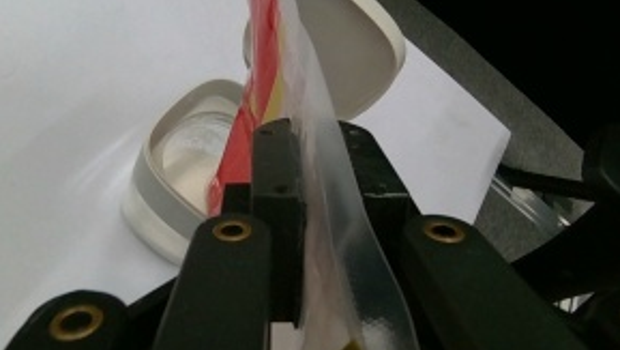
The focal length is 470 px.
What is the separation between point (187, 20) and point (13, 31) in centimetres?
12.8

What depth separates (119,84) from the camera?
1.053 ft

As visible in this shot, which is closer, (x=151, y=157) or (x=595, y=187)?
(x=151, y=157)

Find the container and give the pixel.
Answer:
(176, 170)

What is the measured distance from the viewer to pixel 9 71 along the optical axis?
0.289 metres

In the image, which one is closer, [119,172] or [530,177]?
[119,172]

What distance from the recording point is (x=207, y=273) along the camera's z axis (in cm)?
6.6

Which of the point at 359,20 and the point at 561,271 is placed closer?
the point at 359,20

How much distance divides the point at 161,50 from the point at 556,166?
1.399 metres

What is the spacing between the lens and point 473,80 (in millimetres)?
1424

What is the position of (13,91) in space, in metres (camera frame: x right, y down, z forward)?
(-0.196, -0.055, 0.286)

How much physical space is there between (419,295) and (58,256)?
0.854ft

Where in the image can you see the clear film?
(312,138)

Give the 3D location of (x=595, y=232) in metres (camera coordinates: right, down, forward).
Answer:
(0.264, 0.053, 0.464)

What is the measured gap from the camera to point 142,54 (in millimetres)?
337

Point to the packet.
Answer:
[262, 33]

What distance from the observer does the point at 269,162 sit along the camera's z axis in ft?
0.310

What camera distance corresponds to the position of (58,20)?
0.317 metres

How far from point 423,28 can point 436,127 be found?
999mm

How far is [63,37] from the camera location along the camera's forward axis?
31.4 cm
